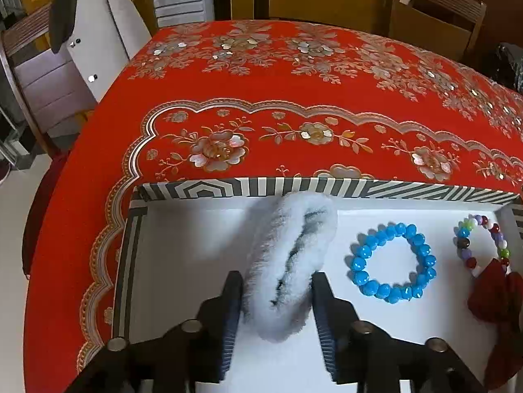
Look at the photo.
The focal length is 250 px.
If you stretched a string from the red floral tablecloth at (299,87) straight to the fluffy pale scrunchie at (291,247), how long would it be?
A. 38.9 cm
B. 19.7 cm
B
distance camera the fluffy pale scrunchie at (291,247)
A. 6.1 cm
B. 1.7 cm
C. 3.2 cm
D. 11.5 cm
D
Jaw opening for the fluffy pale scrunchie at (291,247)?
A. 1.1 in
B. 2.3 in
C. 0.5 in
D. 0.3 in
A
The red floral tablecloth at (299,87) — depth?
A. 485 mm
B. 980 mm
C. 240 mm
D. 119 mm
C
